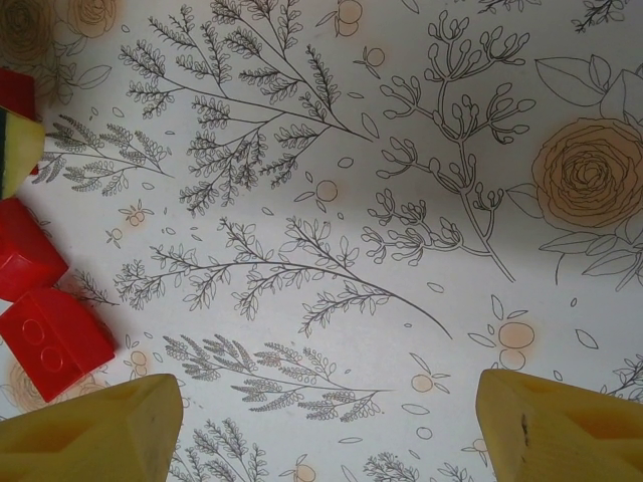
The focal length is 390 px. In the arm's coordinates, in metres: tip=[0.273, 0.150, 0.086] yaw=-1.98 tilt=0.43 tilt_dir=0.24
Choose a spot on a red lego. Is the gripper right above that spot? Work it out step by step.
Red lego: pixel (58, 341)
Going straight down, the gripper lands at: (373, 307)
Error right in the picture ≈ -0.144 m
Error up in the picture ≈ -0.018 m
Picture right, in the arm's axes = (cos(yaw), sin(yaw)) = (cos(-1.98), sin(-1.98)) = (-0.398, -0.917)
Picture up, in the arm's axes = (-sin(yaw), cos(yaw)) = (0.917, -0.398)
Move = error right × picture right + error up × picture up = -0.144 × (-0.398, -0.917) + (-0.018) × (0.917, -0.398) = (0.041, 0.139) m
Goal = tip + move = (0.273, 0.150) + (0.041, 0.139) = (0.314, 0.289) m
Distance to move = √(0.041² + 0.139²) = 0.145 m
Lined up (within 0.02 m)? 0.145 ≥ 0.02, so no
